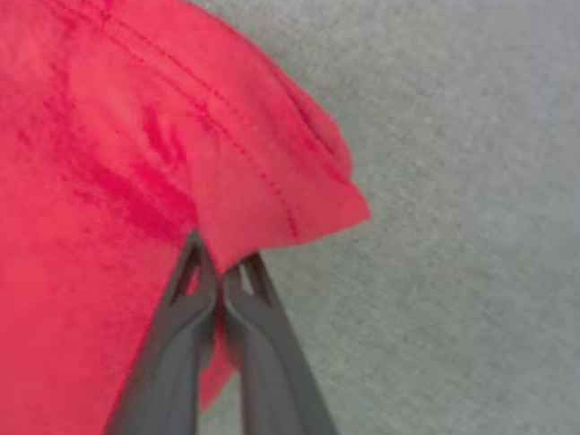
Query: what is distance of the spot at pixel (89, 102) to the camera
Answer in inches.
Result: 4.9 in
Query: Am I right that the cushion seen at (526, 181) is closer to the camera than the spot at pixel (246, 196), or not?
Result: no
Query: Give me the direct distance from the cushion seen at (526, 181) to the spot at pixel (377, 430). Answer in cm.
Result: 10.2 cm
